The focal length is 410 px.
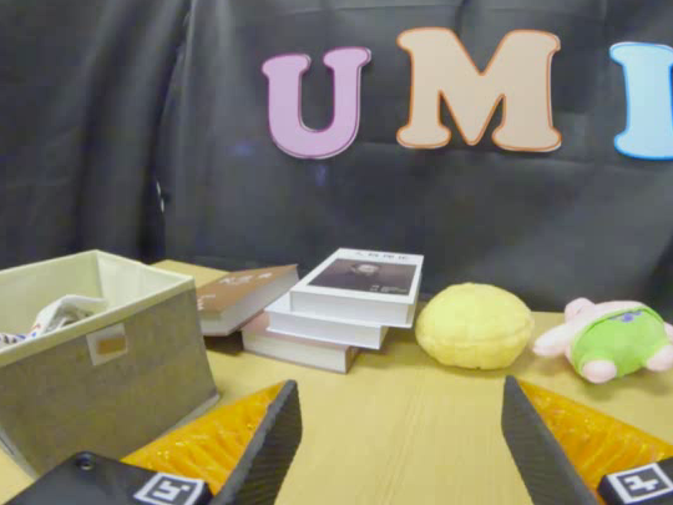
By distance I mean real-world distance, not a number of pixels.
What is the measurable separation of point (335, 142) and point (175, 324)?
2.599 feet

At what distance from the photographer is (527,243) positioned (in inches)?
34.19

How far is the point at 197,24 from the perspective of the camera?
44.07 inches

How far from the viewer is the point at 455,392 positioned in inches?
18.95

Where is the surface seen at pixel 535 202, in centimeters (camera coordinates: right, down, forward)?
(45.0, -12.9, 84.8)

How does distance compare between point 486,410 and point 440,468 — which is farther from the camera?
point 486,410

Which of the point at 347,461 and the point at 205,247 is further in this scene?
the point at 205,247

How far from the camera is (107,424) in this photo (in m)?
0.30

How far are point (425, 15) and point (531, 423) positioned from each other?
108.6 cm

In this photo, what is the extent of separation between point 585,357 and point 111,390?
1.734 feet

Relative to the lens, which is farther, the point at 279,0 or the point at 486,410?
the point at 279,0

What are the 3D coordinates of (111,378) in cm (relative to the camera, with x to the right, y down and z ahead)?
(-20.5, 12.8, 30.9)

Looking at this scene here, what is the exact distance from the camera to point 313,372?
0.55 metres

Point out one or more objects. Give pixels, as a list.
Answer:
- shoe (69, 311)

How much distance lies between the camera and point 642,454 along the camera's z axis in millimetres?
71

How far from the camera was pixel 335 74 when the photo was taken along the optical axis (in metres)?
1.01

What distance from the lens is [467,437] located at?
0.39 m

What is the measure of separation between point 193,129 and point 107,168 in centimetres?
30.7
